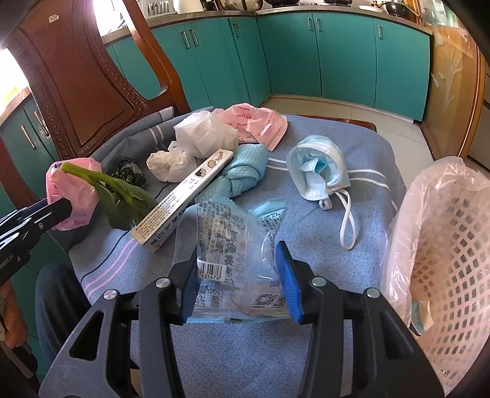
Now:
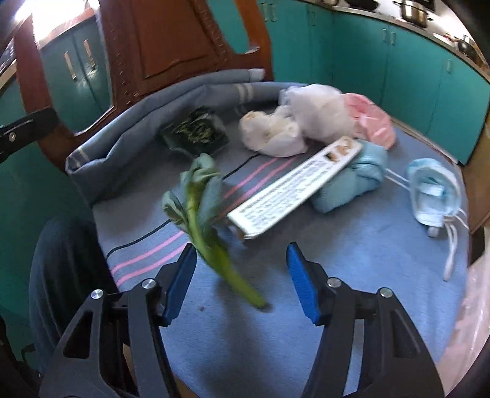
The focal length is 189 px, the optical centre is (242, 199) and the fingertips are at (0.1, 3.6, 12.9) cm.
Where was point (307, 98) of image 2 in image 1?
[183, 129]
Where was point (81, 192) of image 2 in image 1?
[59, 243]
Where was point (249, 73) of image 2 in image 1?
[160, 114]
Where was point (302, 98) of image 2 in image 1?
[181, 130]
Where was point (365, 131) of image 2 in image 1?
[251, 134]
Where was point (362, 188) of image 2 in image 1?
[237, 188]
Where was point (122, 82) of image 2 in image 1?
[65, 154]
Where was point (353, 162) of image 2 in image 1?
[225, 169]
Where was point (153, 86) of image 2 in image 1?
[88, 150]
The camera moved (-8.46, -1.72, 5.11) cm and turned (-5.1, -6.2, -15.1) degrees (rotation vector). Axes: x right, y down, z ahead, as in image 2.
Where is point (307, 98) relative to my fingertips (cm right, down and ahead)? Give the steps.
Match in image 1: (183, 129)
Lens distortion: too large to triangulate
Depth ≈ 15.5 cm
Right of the camera ≈ 6.3 cm
Down from the camera ≈ -9.7 cm
Offset = (right, down, depth) - fingertips = (6.3, -9.7, 15.5) - (0.1, 3.6, 12.9) = (6.2, -13.3, 2.6) cm
Would the fingertips close on that exact spot? no
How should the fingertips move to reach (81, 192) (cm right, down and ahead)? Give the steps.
Match in image 1: (59, 243)
Lens distortion: too large to triangulate
Depth ≈ 16.1 cm
Right of the camera ≈ -18.8 cm
Down from the camera ≈ -0.7 cm
Offset = (right, down, depth) - fingertips = (-18.8, -0.7, 16.1) - (0.1, 3.6, 12.9) = (-18.9, -4.3, 3.2) cm
Would the fingertips close on that exact spot? no
